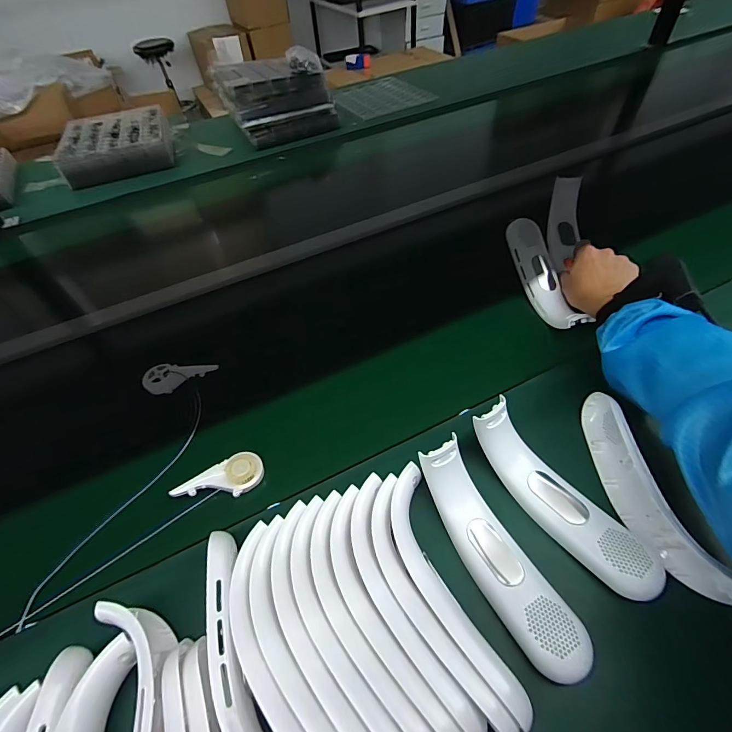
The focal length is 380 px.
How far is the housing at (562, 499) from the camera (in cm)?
35.3
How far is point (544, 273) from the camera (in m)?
0.53
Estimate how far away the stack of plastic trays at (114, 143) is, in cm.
98.4
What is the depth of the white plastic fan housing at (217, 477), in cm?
41.2
